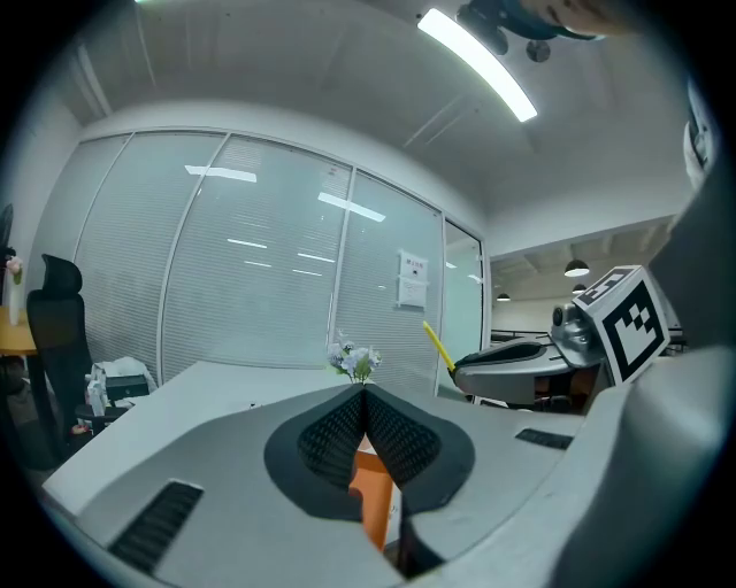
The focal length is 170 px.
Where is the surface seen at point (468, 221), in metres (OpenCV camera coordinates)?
(1.366, -0.998, 2.085)

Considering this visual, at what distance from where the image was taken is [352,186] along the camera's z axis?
4.258ft

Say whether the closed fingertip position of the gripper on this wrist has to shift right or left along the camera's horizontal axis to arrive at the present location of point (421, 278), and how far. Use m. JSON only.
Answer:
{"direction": "right", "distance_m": 0.480}

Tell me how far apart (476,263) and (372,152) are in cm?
192.7

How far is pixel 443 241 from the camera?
69.30 inches

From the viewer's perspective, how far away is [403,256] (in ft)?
4.861

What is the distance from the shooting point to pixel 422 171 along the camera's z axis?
176.2cm

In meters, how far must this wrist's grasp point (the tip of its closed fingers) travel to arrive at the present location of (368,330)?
1.189

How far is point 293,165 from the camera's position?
3.602ft

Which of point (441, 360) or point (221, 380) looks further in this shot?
point (441, 360)

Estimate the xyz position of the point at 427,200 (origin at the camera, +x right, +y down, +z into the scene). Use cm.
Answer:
(62.8, -100.7, 168.3)

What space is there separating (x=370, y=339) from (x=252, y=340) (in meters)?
0.806

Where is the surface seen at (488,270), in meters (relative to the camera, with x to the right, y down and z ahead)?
(1.723, -0.337, 2.209)

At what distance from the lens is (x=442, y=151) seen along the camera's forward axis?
6.487 feet

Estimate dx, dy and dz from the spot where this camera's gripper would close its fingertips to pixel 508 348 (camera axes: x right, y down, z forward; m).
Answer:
(0.145, 0.007, 0.045)

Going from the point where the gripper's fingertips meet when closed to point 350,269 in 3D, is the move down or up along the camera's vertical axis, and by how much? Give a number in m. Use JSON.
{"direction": "up", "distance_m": 0.232}

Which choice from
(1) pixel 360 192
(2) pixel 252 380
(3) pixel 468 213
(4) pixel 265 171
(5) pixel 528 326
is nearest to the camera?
(2) pixel 252 380

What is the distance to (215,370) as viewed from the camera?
686mm

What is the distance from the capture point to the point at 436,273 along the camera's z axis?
1.674 m

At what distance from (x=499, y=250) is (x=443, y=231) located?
3.736ft

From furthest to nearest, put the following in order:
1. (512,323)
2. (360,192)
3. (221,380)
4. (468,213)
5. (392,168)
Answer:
(512,323) → (468,213) → (392,168) → (360,192) → (221,380)

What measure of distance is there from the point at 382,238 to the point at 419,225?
0.497 m

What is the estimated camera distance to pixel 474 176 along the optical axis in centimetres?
235.0

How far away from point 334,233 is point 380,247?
39.0 centimetres

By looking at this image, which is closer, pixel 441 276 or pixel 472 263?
pixel 441 276

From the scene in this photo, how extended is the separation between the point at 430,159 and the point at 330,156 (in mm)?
1442

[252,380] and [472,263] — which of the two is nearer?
[252,380]
